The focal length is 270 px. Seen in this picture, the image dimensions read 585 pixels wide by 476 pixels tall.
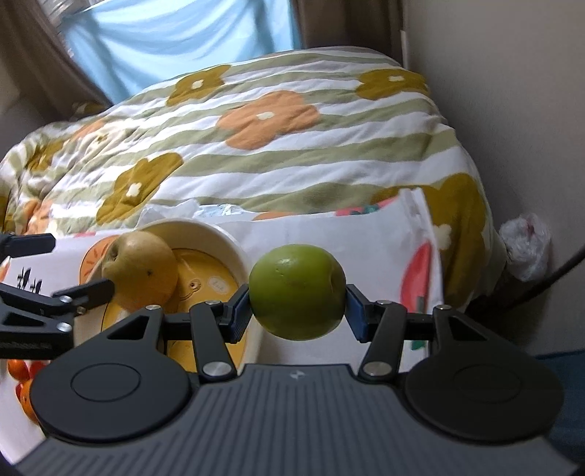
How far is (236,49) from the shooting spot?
121.3 cm

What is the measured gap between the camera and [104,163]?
78.3cm

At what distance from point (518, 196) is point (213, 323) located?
0.767 meters

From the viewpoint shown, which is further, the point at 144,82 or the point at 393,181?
the point at 144,82

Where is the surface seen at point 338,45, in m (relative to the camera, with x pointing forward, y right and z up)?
(1.084, 0.203, 0.855)

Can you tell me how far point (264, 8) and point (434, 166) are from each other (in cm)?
121.0

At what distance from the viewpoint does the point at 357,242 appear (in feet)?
0.778

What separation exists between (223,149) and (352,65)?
1.902 feet

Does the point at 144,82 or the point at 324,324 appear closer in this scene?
the point at 324,324

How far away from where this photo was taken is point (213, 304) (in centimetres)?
10.2

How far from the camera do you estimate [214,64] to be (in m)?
1.254

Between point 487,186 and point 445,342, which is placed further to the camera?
point 487,186

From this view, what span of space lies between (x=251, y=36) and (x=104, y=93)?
992 millimetres

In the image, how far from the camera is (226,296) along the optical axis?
0.220 metres

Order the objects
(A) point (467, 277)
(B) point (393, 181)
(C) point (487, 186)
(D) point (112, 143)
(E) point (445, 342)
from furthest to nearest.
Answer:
(D) point (112, 143), (C) point (487, 186), (B) point (393, 181), (A) point (467, 277), (E) point (445, 342)

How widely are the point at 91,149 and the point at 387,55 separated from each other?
137.2cm

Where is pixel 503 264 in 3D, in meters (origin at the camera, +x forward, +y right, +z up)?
(0.472, 0.460, -0.086)

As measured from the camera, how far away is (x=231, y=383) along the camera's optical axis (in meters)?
0.052

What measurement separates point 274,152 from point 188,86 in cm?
64.7

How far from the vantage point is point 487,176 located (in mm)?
676

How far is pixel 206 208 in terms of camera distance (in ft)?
1.694

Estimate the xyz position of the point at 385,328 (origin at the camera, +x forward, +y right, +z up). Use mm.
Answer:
(78, 28, -32)

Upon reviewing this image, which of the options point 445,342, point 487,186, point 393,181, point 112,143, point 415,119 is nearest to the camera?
point 445,342
